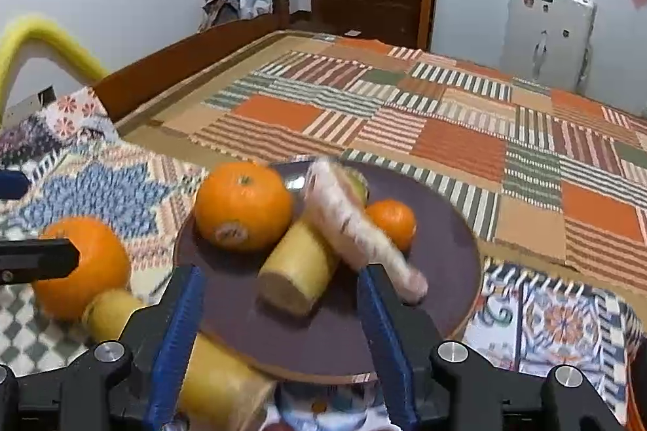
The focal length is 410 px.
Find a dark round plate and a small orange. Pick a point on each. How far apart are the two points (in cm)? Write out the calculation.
Dark round plate: pixel (319, 350), depth ≈ 19.8 cm
Small orange: pixel (392, 217), depth ≈ 24.7 cm
Gap in the image plane ≈ 8.2 cm
Depth gap = 24.7 - 19.8 = 4.9 cm
Distance = sqrt(gap in the image plane^2 + depth gap^2) = sqrt(8.2^2 + 4.9^2) = 9.6 cm
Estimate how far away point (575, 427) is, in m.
0.05
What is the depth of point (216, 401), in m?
0.15
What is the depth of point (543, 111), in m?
0.87
